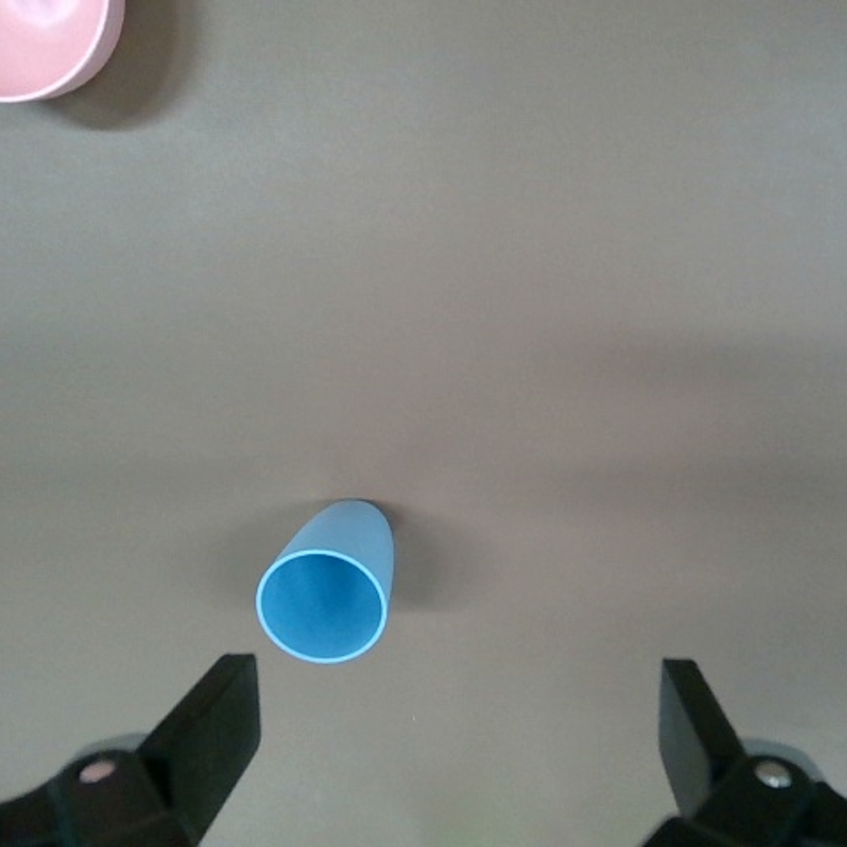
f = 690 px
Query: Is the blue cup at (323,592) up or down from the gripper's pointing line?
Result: down
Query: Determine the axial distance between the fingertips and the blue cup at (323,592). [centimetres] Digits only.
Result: 30.6
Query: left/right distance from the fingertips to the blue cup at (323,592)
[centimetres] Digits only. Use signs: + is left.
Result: +11.7
